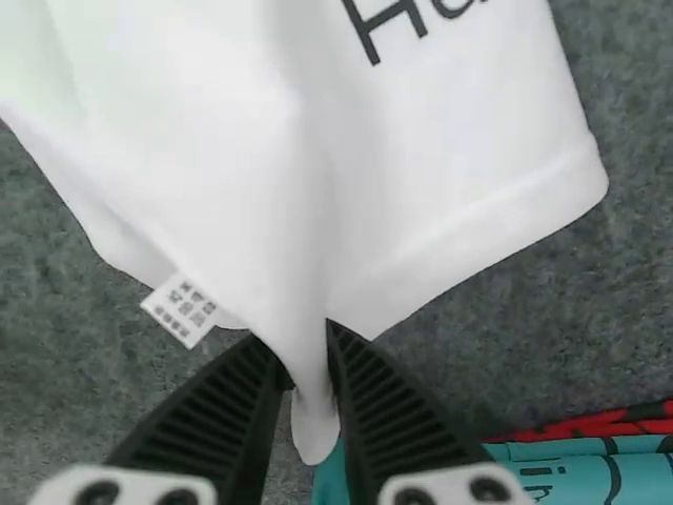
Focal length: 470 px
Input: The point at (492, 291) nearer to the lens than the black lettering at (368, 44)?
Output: No
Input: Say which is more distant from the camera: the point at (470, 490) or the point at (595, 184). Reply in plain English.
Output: The point at (595, 184).
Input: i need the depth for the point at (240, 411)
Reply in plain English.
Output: It's about 0.093 m away.
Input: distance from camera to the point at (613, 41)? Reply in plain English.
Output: Its depth is about 0.143 m.
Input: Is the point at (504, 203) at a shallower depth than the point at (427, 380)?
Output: Yes
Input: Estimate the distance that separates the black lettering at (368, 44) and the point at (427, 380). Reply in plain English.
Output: Close to 0.132 m.
